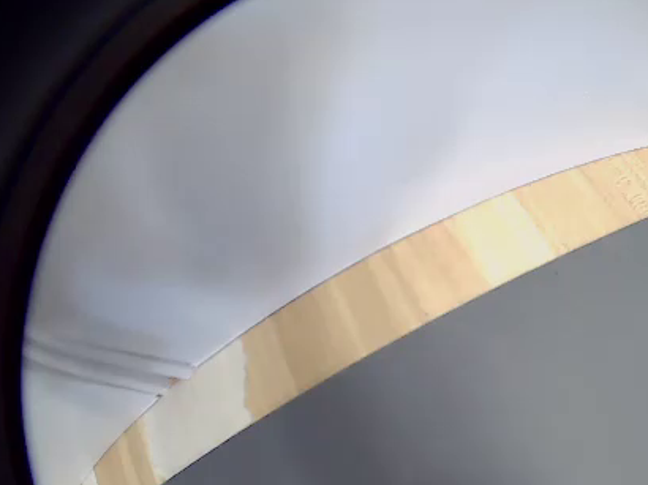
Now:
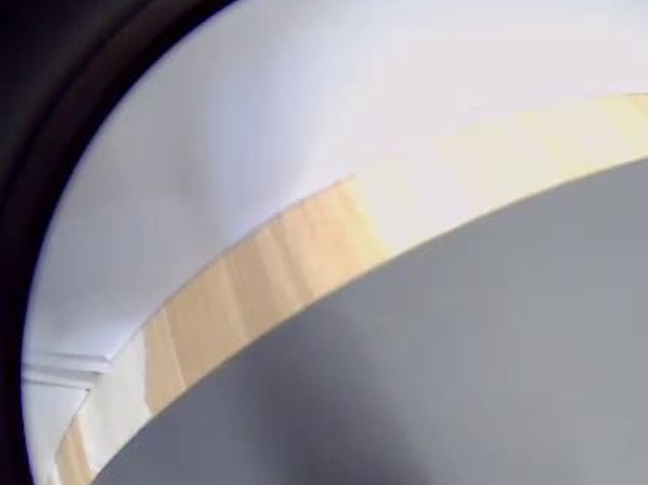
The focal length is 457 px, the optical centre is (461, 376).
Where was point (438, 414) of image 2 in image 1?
[534, 411]
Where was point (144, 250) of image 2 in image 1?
[266, 262]
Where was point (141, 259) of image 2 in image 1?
[260, 271]
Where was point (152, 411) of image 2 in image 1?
[253, 415]
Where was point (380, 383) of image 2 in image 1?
[488, 387]
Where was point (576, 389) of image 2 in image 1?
[634, 390]
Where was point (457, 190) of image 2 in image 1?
[540, 233]
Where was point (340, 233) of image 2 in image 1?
[448, 264]
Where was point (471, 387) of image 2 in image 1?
[559, 390]
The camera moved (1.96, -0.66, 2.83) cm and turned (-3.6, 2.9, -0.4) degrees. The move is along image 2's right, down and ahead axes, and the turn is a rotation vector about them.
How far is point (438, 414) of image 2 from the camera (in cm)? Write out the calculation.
Match in image 1: (534, 411)
Lens distortion: small
Corrected for the turn = (534, 411) rotated by (3.6, -2.9, 0.4) degrees = (510, 382)
Shift in x = 510 - 438 = 72 px
Pixels from centre = 510 - 461 = 49 px
Depth = (focal length × move right - pixels from centre × move ahead) / shift = (457 × 1.96 - 49 × 2.83) / 72 = (895.72 - 138.67) / 72 = 757.05 / 72 = 10.5 cm
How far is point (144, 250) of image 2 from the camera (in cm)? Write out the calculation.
Match in image 1: (266, 262)
Lens distortion: too large to triangulate
Estimated depth ≈ 7.1 cm
